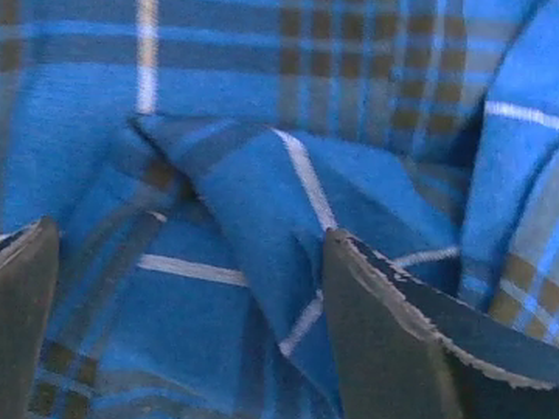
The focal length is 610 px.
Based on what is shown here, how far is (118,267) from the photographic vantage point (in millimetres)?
146

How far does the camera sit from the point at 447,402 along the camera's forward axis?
2.93 inches

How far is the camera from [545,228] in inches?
6.03

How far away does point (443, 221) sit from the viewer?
16.0cm

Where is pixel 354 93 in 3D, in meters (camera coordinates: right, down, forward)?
(0.020, -0.032, 0.169)

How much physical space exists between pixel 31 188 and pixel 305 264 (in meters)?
0.070

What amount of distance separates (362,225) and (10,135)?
8.8cm

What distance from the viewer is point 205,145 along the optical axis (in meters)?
0.144

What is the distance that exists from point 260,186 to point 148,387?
6.3 centimetres

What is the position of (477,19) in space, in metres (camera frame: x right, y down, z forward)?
(0.054, -0.052, 0.169)

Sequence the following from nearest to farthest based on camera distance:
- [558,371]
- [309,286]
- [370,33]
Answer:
[558,371], [309,286], [370,33]

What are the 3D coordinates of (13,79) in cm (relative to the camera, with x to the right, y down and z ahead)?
(-6.2, -3.0, 13.4)

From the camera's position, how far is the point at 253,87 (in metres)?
0.160

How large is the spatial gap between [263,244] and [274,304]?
1.4 centimetres

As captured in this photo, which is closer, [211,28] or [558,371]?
[558,371]

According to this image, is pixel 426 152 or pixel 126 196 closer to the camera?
pixel 126 196

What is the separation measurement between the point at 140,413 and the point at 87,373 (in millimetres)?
20

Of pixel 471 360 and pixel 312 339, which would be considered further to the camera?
pixel 312 339

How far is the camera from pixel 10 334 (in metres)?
0.113

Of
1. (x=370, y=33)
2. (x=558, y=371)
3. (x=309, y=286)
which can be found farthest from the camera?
(x=370, y=33)

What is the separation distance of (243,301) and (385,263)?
4.5 cm

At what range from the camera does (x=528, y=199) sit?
0.155 meters

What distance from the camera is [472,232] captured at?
156mm
